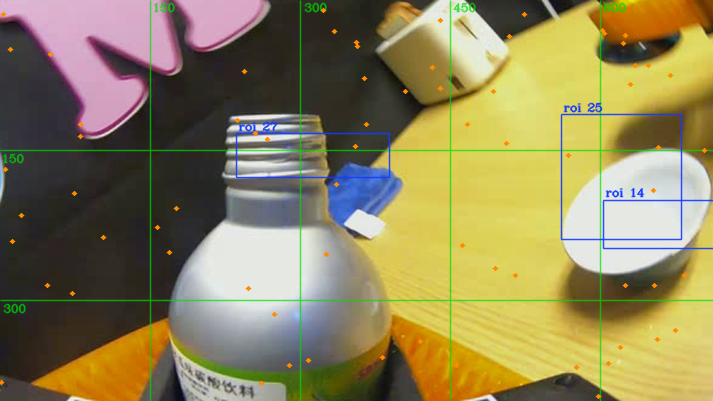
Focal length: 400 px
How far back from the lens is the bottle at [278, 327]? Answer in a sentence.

The distance from the camera to the bottle at [278, 327] is 8.0 cm.

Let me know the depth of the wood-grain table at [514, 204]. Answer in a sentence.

The wood-grain table at [514, 204] is at a depth of 34.5 cm.

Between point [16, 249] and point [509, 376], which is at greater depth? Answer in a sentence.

Checking point [16, 249] against point [509, 376], the farther from the camera turns out to be point [16, 249].

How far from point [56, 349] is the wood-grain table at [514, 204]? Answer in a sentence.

The wood-grain table at [514, 204] and point [56, 349] sit about 68.9 cm from each other.

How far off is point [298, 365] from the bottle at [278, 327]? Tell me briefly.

The bottle at [278, 327] and point [298, 365] are 1.2 cm apart.

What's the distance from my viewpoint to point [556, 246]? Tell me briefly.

Point [556, 246] is at a depth of 25.6 cm.

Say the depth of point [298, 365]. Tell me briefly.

The image puts point [298, 365] at a depth of 8.1 cm.

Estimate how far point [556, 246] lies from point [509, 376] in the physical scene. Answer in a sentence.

The actual distance between point [509, 376] and point [556, 246] is close to 18.9 cm.

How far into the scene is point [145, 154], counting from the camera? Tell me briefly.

Looking through the camera, point [145, 154] is about 49.2 cm away.

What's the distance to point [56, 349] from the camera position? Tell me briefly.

The camera sees point [56, 349] at a depth of 46.0 cm.

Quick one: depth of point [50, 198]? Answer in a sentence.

From the viewpoint of this photo, point [50, 198] is 42.2 cm away.

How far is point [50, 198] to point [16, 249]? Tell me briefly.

The distance from point [50, 198] to point [16, 249] is 11.1 cm.

